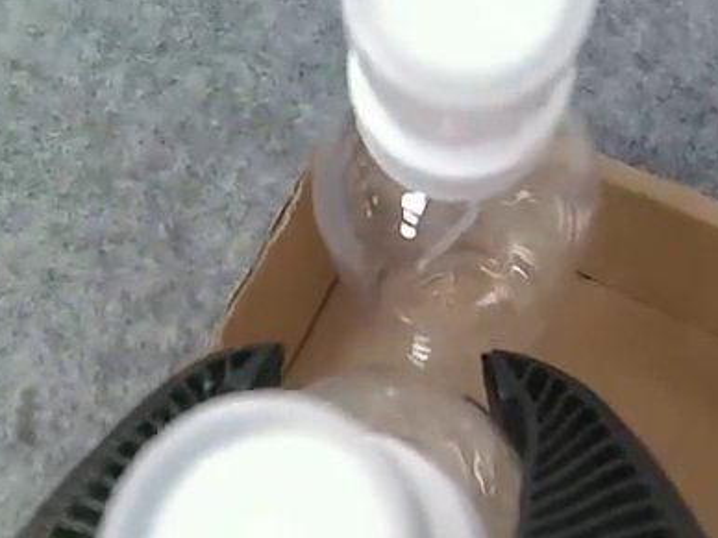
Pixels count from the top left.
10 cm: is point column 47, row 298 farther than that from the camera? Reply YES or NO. YES
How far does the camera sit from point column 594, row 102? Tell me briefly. Maybe 23.6 cm.
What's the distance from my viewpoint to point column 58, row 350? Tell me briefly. That's 22.7 cm.
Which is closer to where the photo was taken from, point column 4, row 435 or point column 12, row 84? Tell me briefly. point column 4, row 435
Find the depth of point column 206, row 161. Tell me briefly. Close to 24.3 cm.
